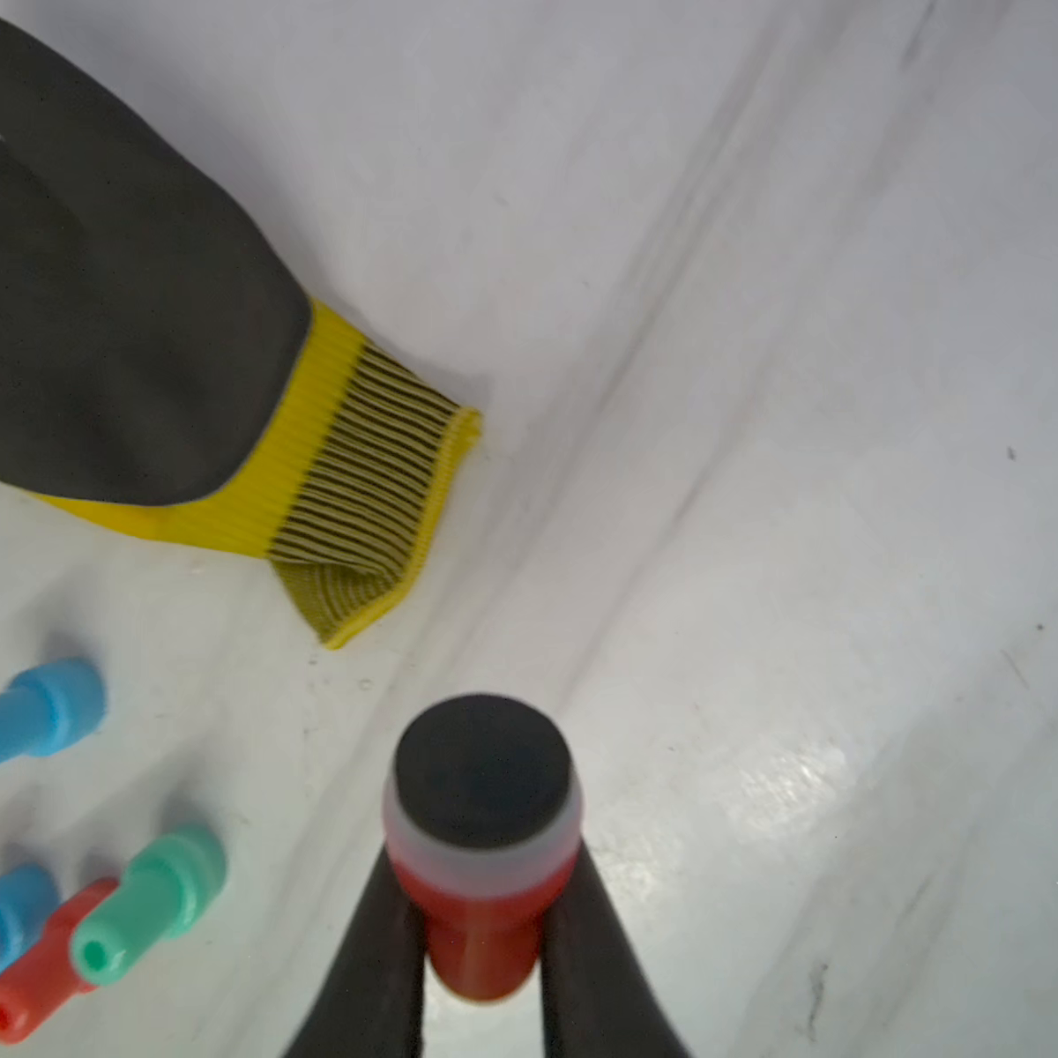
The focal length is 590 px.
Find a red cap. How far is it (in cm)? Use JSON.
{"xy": [38, 982], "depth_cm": 16.8}
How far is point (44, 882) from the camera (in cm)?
20.1
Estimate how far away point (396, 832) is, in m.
0.071
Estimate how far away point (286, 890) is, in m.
0.187
